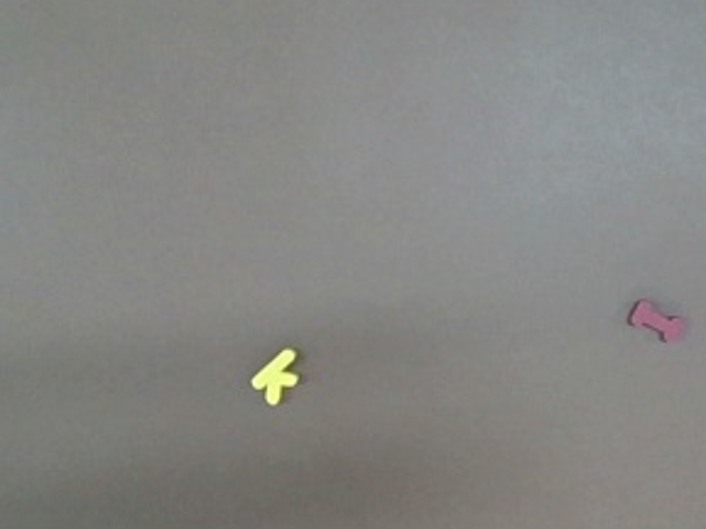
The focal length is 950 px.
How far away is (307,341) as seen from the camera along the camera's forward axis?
61.6cm

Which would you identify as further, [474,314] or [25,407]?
[25,407]

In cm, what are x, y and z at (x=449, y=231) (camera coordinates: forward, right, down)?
(59.9, 6.2, -2.0)

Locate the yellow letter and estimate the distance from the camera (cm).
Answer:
[273,378], 61.7 cm

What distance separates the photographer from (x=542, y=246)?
1.942 feet

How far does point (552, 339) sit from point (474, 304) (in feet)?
0.18

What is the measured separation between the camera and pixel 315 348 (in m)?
0.62

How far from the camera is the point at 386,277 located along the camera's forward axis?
1.991 feet

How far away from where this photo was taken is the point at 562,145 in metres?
0.59

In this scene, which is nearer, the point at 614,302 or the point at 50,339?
the point at 614,302

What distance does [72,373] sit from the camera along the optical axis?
638mm

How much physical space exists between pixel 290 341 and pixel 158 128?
0.510ft

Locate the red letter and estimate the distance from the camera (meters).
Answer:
(658, 322), 0.582 meters

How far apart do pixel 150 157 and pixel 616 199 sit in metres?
0.29

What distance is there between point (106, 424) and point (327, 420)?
0.14 metres

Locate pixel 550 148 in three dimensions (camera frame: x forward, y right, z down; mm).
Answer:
(587, 124, -73)

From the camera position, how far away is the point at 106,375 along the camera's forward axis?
635mm

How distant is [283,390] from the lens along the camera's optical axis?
2.031 feet
